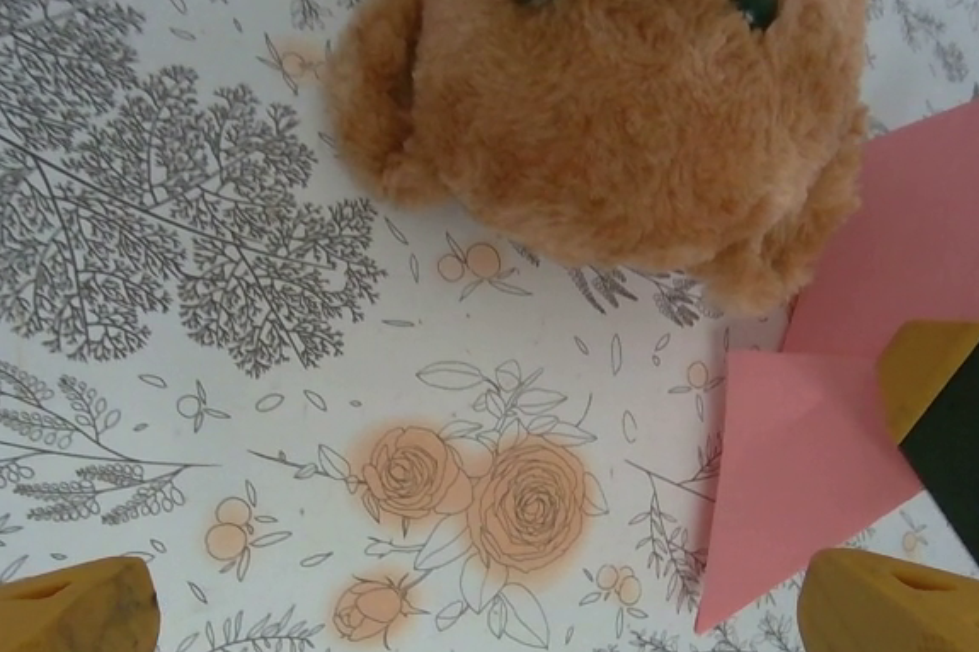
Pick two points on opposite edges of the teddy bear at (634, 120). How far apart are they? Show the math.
Actual size ≈ 14.1 cm
Edge pixels: (332, 120), (865, 120)
Size in the image = 865 - 332 = 533 px
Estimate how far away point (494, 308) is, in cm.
20.7
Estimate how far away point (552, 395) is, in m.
0.214
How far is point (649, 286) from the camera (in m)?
0.230
